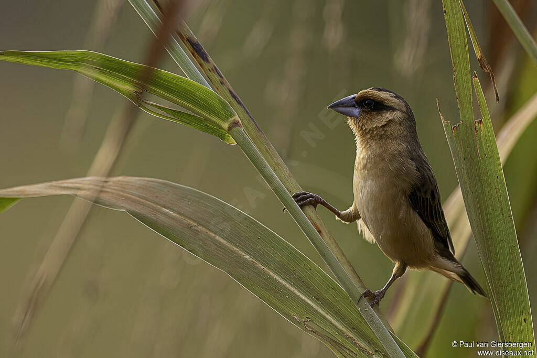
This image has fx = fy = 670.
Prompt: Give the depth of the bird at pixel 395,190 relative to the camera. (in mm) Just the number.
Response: 320

